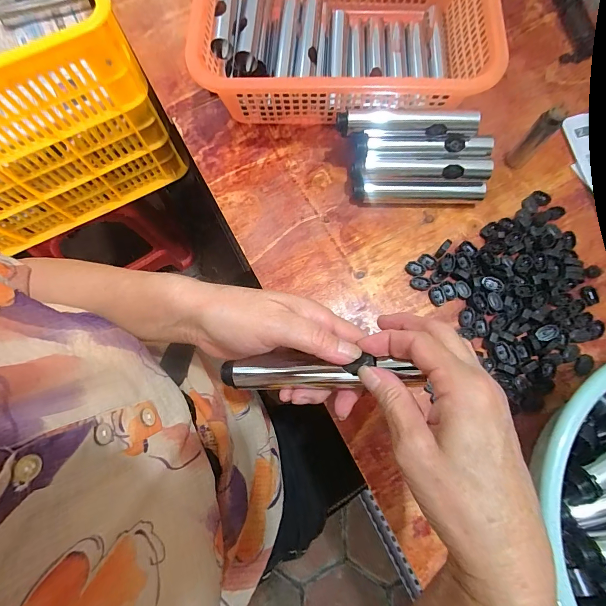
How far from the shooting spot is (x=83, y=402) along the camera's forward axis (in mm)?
214

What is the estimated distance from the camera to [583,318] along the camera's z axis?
0.367 m

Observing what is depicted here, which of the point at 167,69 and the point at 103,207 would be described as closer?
the point at 167,69

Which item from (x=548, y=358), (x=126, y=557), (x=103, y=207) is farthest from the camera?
(x=103, y=207)

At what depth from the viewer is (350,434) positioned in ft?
1.142

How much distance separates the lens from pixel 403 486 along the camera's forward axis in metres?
0.335

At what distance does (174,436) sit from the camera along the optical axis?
244 mm

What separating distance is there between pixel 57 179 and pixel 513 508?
72.6 centimetres

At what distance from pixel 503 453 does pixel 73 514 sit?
0.221 meters

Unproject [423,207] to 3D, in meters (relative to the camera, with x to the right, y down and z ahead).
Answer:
(0.145, -0.115, 0.406)

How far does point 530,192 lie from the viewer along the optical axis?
0.407 meters

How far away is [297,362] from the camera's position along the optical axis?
0.249 meters

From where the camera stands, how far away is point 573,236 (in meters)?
0.388

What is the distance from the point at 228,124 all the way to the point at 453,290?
13.79 inches

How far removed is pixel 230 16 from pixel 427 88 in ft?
0.796

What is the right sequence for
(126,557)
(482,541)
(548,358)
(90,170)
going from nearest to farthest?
(482,541) → (126,557) → (548,358) → (90,170)

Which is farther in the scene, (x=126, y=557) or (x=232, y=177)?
(x=232, y=177)

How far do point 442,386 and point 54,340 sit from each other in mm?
245

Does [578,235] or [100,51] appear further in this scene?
[100,51]

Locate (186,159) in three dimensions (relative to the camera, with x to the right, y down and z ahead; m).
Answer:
(-0.231, -0.284, 0.671)

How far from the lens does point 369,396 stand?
0.356 metres

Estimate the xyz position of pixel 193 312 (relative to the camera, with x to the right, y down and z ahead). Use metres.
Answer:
(-0.073, 0.007, 0.224)

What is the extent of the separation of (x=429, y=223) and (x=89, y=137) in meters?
0.533
